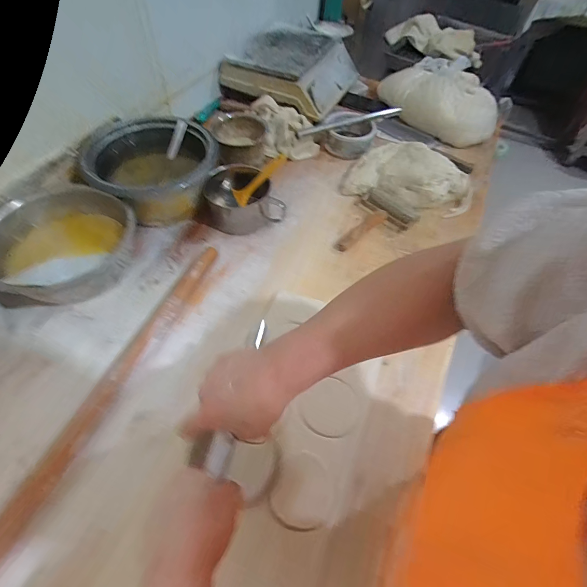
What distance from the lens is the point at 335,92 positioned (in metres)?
0.958

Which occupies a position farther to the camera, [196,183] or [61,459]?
[196,183]

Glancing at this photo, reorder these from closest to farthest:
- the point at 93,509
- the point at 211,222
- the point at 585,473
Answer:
the point at 585,473
the point at 93,509
the point at 211,222

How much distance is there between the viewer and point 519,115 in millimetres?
1741

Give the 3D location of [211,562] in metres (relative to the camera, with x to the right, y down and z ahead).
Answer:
(-0.060, 0.199, 0.248)

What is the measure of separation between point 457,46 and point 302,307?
106.5 cm

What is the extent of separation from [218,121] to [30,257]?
0.473m

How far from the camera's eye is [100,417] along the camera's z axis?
0.469m

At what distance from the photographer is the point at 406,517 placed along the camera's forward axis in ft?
1.101

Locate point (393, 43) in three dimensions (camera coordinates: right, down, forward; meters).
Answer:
(0.360, -0.897, 1.205)

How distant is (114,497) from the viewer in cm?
44.1

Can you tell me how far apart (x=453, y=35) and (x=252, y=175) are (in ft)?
2.929

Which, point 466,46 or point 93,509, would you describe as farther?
point 466,46

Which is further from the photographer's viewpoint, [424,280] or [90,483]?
[90,483]

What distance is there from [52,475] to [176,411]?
0.529 feet

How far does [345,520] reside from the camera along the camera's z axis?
1.368 feet

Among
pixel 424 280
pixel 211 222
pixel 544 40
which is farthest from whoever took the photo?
pixel 544 40

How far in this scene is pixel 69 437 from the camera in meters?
0.446

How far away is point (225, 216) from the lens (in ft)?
2.212

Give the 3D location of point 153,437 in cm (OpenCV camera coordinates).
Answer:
(-20.1, 20.7, 48.2)

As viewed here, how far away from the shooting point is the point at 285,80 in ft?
2.774

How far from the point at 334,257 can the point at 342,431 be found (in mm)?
350

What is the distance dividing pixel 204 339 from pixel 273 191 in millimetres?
363
